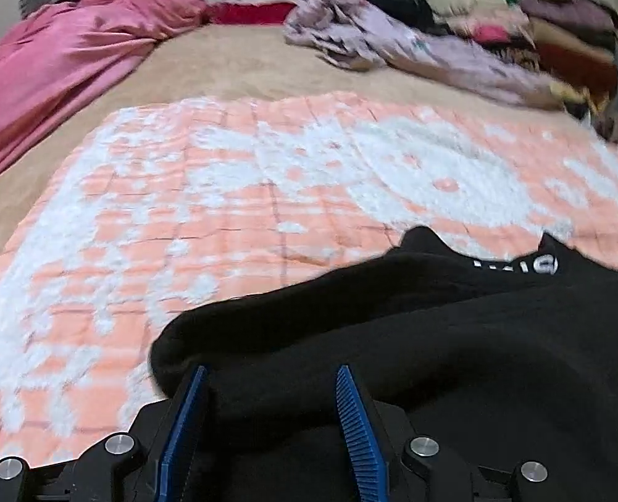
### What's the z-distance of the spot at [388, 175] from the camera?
35.6 centimeters

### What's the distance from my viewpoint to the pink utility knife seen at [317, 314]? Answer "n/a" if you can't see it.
n/a

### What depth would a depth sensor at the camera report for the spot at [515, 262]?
24.6 centimeters

